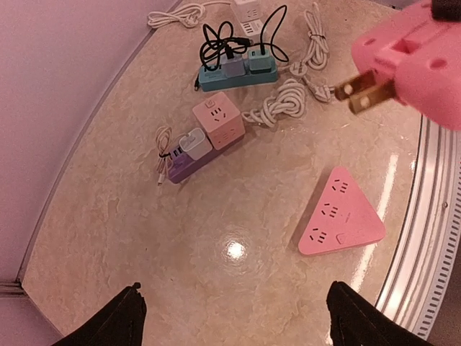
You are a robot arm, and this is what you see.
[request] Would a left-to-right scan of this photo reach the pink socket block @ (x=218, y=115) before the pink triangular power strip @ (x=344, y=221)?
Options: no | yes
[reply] yes
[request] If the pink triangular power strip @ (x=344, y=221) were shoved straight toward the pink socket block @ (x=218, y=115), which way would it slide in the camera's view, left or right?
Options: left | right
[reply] left
